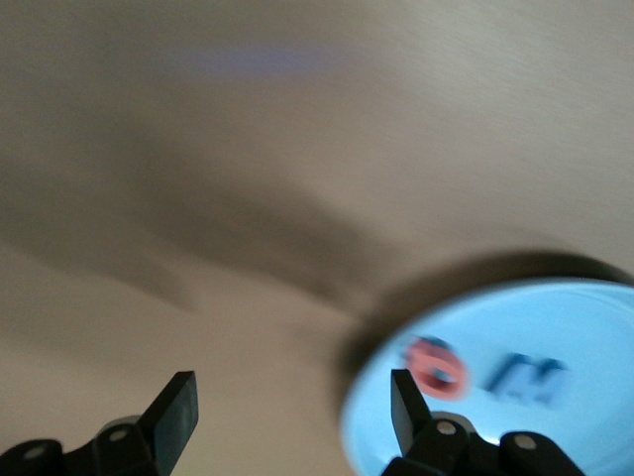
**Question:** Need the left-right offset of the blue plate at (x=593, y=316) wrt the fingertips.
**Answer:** Something like 15.0 cm right.

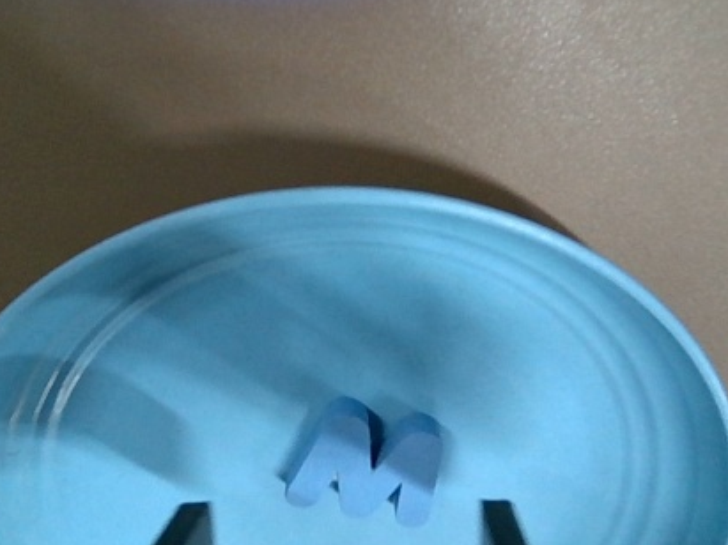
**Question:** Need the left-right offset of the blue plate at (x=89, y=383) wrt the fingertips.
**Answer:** Something like 6.0 cm left.

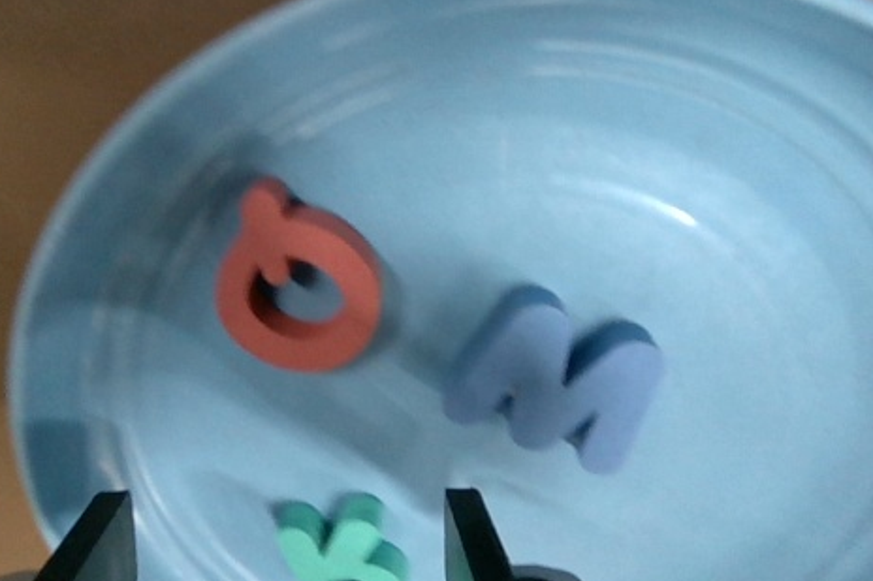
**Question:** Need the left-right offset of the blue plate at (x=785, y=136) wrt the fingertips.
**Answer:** Something like 8.4 cm right.

